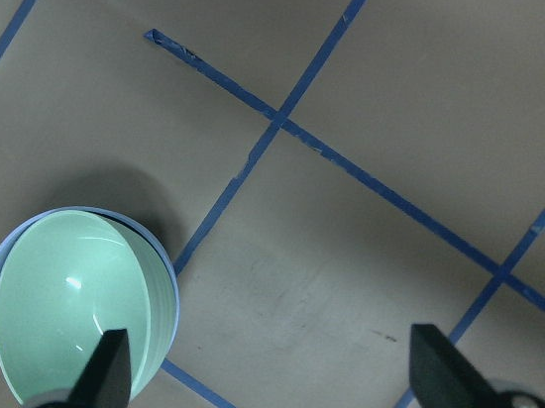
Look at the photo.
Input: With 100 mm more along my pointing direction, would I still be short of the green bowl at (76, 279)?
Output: yes
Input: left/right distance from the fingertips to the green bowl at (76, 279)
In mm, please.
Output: 150 mm left
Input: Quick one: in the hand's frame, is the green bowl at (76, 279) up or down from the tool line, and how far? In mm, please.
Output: 66 mm down
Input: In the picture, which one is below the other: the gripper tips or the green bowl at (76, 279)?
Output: the gripper tips
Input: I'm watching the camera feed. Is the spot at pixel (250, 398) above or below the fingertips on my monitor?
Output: below
